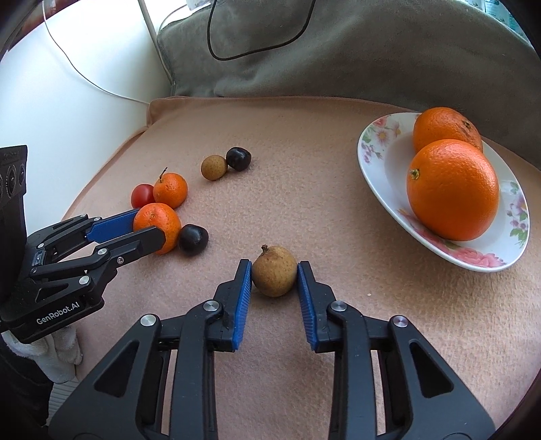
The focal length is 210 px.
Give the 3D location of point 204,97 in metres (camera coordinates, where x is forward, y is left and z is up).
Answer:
(0.337, 0.128, 0.219)

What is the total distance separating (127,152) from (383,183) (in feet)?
1.38

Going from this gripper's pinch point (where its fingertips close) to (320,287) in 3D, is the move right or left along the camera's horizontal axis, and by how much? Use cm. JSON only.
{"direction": "right", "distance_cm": 2.2}

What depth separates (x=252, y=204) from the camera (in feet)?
0.57

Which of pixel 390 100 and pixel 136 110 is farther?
pixel 136 110

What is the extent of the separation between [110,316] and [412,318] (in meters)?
0.23

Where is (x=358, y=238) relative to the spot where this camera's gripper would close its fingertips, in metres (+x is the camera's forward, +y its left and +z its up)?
(0.006, -0.059, 0.020)

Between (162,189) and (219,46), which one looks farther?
(219,46)

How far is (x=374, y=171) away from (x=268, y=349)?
13.7 centimetres

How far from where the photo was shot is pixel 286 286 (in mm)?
111

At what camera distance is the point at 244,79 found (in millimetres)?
281

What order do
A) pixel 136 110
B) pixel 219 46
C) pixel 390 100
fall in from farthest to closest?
pixel 136 110 → pixel 219 46 → pixel 390 100

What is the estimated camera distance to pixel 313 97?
25.4 centimetres

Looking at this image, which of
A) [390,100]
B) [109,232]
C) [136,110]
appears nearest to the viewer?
[109,232]

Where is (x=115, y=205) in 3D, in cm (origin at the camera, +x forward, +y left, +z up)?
(22.4, 21.2, 1.2)

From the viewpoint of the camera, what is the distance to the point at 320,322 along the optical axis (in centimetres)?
7.3

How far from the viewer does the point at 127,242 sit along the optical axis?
11.5 centimetres

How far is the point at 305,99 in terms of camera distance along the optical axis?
260mm

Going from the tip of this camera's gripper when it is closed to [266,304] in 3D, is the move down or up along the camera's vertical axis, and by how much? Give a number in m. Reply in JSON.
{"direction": "down", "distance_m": 0.019}

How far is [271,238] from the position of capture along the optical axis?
0.494 ft

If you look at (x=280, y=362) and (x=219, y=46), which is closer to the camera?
(x=280, y=362)

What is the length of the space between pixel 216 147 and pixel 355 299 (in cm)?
22.4

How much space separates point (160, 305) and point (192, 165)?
0.17 metres

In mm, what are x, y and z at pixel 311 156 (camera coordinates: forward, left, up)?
(196, -39, 56)

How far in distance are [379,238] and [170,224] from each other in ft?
0.51

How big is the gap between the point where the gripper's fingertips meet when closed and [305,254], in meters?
0.03

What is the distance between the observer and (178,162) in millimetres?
246
